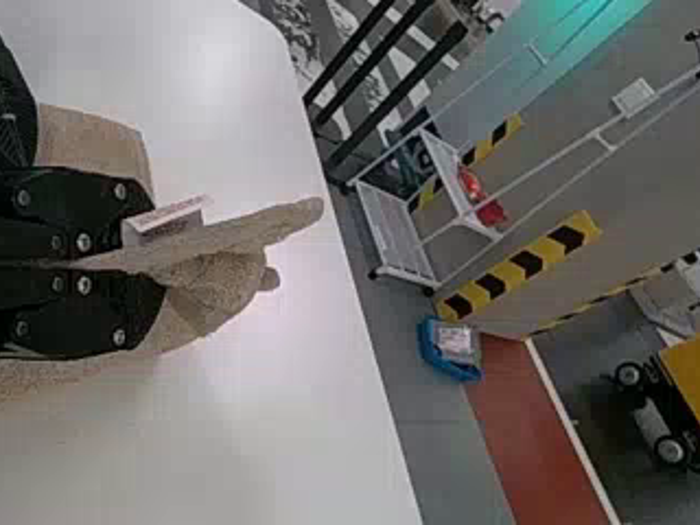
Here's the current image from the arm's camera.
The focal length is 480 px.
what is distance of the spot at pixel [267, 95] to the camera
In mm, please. 658
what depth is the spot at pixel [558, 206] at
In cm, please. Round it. 202
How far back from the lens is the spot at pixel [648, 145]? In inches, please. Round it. 72
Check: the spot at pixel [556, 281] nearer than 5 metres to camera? yes
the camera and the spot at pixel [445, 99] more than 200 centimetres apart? yes
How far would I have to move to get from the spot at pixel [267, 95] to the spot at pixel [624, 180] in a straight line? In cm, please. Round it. 168
